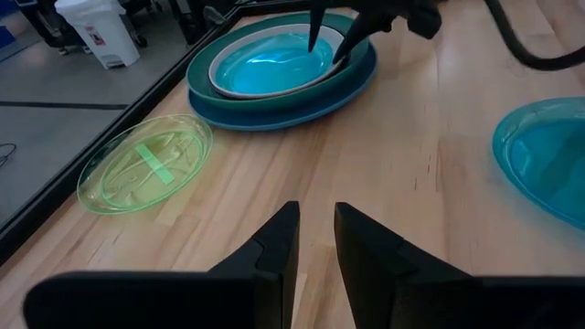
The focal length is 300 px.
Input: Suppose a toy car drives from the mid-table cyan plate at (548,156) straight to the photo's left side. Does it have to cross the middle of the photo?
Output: Yes
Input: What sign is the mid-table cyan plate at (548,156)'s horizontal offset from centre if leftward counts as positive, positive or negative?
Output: Negative
